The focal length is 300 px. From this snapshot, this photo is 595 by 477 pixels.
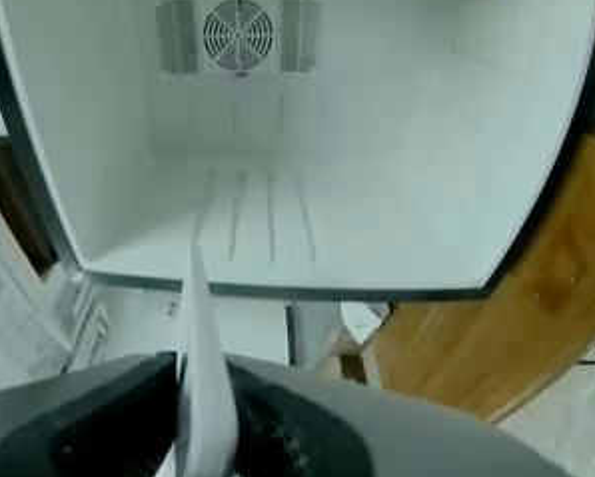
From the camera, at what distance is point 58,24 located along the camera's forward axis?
0.16 meters

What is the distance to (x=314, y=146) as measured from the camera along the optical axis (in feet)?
1.41

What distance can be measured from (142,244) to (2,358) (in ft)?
8.95

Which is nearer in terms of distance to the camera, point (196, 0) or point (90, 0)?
point (90, 0)

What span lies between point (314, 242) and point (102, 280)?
23.1 cm

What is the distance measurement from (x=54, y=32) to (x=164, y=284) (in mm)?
253

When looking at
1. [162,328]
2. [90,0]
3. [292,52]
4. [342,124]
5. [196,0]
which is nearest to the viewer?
[90,0]

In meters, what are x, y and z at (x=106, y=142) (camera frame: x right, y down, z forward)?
(-0.197, -0.103, 0.266)

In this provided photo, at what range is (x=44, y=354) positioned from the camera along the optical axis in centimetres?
220.6

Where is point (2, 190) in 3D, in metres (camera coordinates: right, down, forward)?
(-2.049, -0.316, 1.444)

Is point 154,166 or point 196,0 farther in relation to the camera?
point 154,166

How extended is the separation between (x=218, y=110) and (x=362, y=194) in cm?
22.0

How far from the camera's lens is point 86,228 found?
246 millimetres

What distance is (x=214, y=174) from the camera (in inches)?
15.83

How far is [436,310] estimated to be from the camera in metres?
0.49

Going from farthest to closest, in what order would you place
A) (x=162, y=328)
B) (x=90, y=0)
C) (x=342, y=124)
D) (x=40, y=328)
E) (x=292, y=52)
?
(x=162, y=328)
(x=40, y=328)
(x=342, y=124)
(x=292, y=52)
(x=90, y=0)

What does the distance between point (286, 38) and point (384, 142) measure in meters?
0.20

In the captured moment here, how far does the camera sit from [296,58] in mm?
344

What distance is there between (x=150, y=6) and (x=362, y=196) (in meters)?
0.36

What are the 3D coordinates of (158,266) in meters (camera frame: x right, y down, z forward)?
(-0.134, 0.030, 0.276)

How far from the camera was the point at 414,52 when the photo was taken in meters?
0.35

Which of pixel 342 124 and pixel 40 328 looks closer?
pixel 342 124

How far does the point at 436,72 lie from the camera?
1.222 feet
